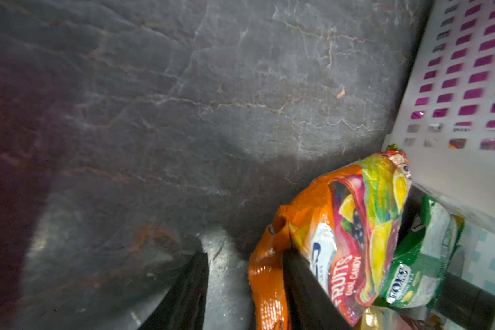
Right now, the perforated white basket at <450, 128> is 15.6 centimetres from the gripper tips.
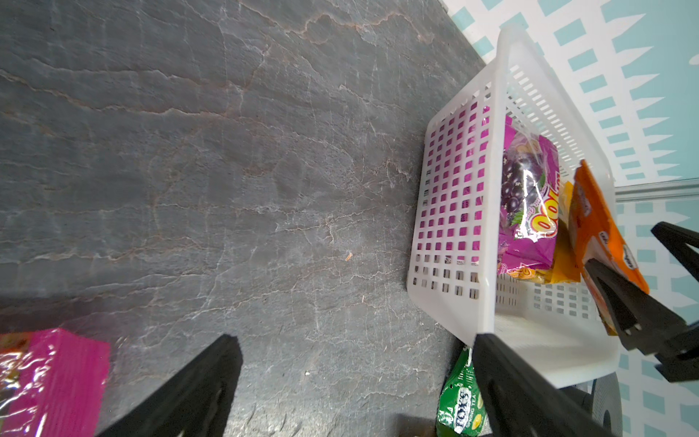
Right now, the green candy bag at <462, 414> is 27.0 centimetres from the gripper tips.
